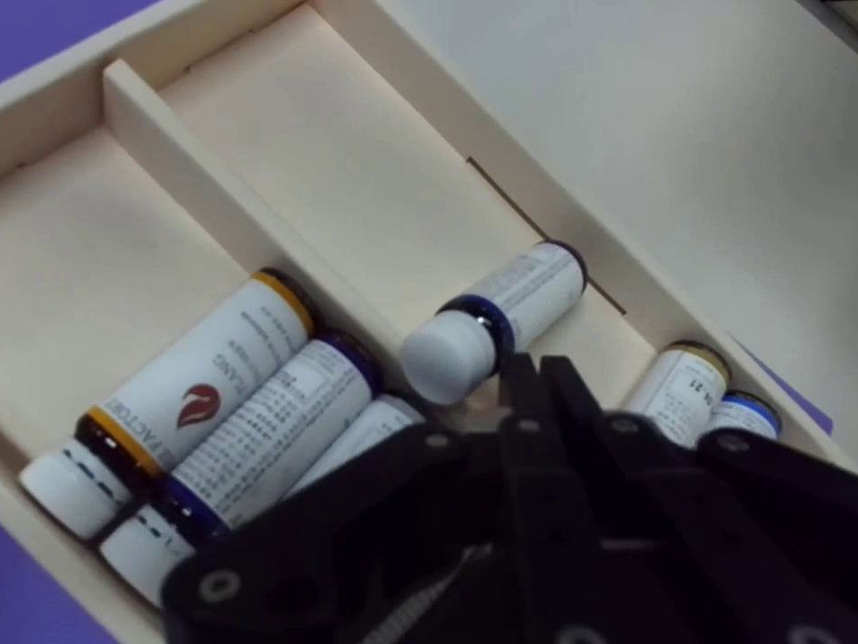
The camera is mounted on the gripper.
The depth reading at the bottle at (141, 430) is 15.1 cm.
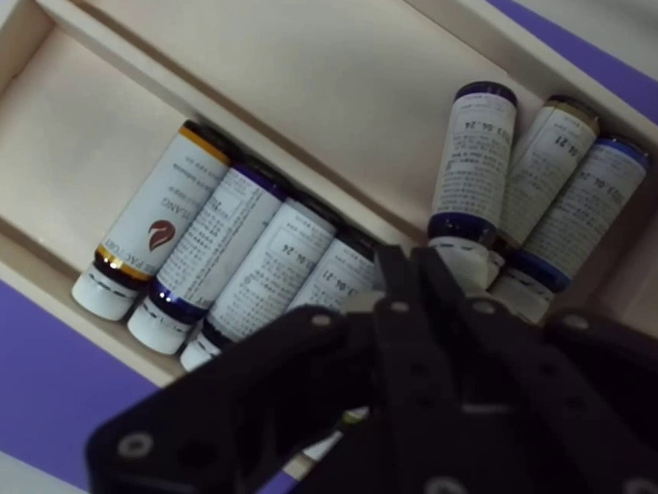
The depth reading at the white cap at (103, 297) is 20.4 cm.
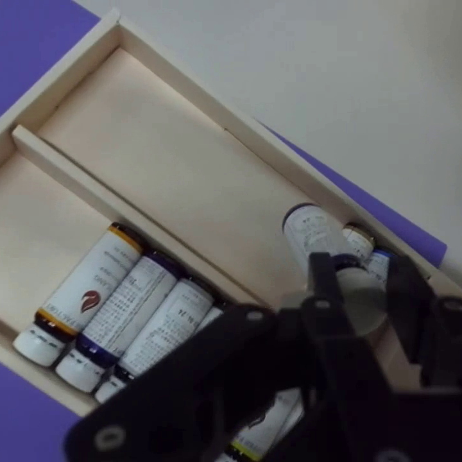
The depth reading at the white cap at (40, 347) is 23.0 cm.
